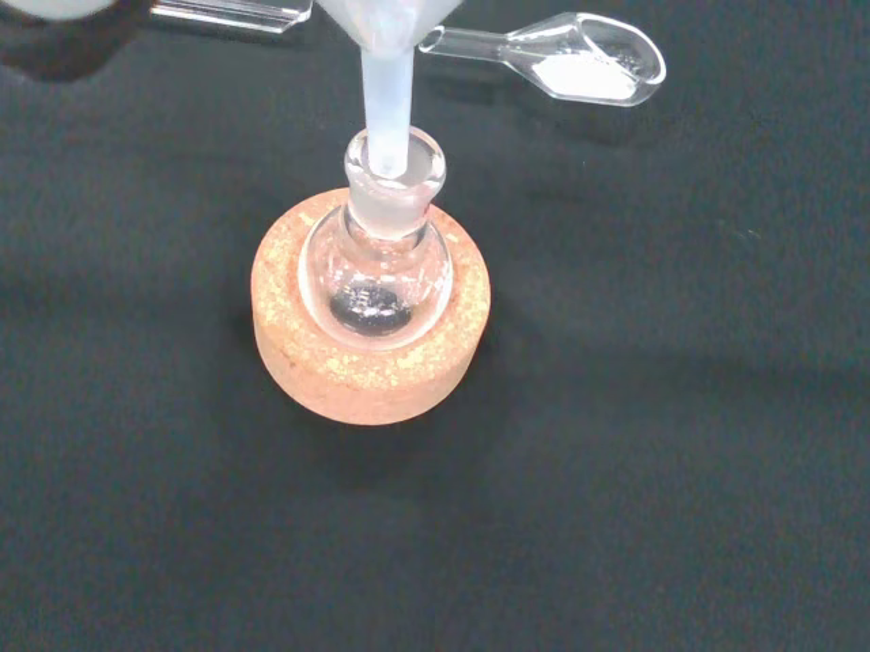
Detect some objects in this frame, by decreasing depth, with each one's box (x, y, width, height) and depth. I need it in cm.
1. clear glass tube: [419, 14, 247, 93], 35.7 cm
2. clear glass flask: [298, 128, 155, 222], 24.8 cm

